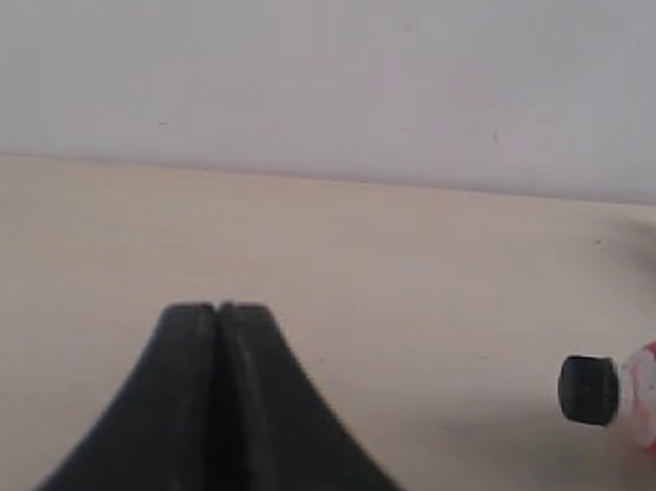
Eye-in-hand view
What depth does the camera see point [360, 308] at? Somewhere near 575 mm.
Report the depth value at point [397, 265]. 626 mm or so.
How far into the scene is point [621, 457], counting from the camera? 490 mm from the camera.
distance camera point [477, 240] About 670 mm from the camera.
distance from point [571, 84] to point [477, 240]? It comes to 141 mm.
What is the distance between the camera and point [263, 484]? Approximately 80 mm.
What's the depth of point [605, 84] in this frame? Maybe 705 mm.
